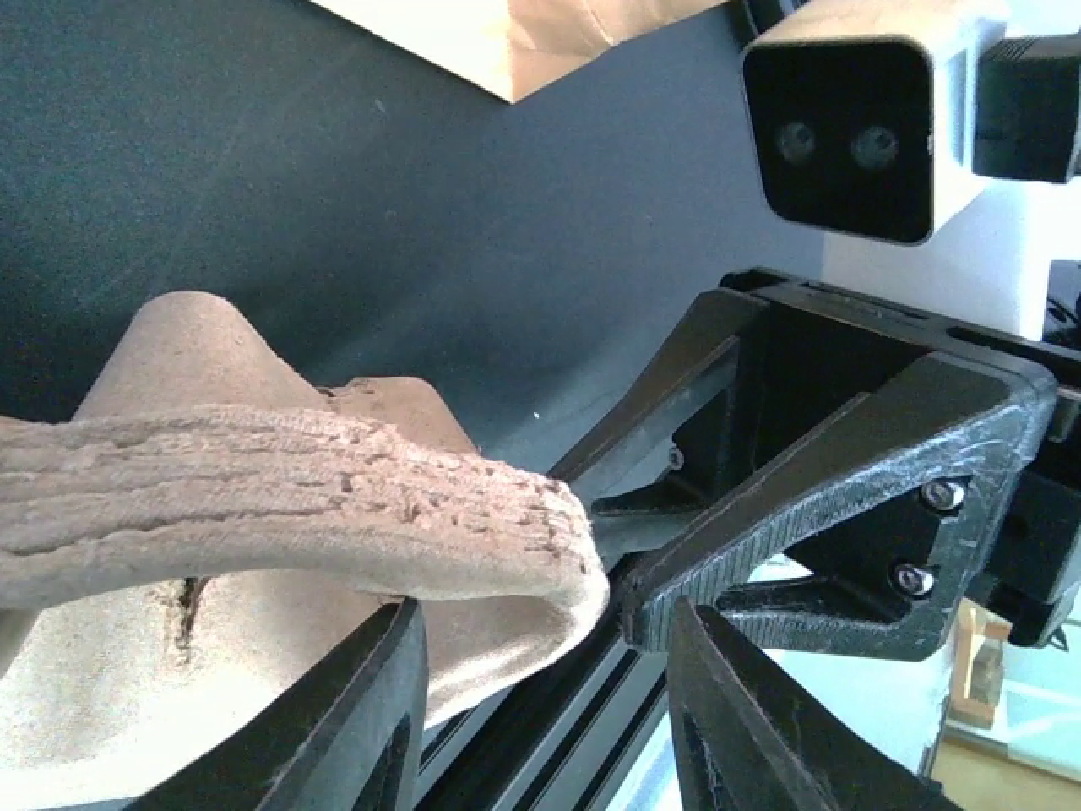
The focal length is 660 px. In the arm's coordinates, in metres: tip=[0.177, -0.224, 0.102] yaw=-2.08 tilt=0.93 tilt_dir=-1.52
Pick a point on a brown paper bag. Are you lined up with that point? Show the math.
Brown paper bag: at (512, 46)
Spot straight below the gripper: (491, 622)
Gap right in the picture ~ 0.077 m
Gap up in the picture ~ 0.148 m
Picture right, in the arm's axes = (cos(yaw), sin(yaw)) = (cos(-2.08), sin(-2.08)) = (-0.487, -0.873)
Picture up, in the arm's axes = (-sin(yaw), cos(yaw)) = (0.873, -0.487)
Move = gap right * picture right + gap up * picture up = 0.077 * (-0.487, -0.873) + 0.148 * (0.873, -0.487) = (0.092, -0.139) m
Target = tip + move = (0.177, -0.224) + (0.092, -0.139) = (0.269, -0.363) m
Length of the move = sqrt(0.092**2 + (-0.139)**2) = 0.167 m
Lined up (within 0.02 m)? 0.167 >= 0.02, so no
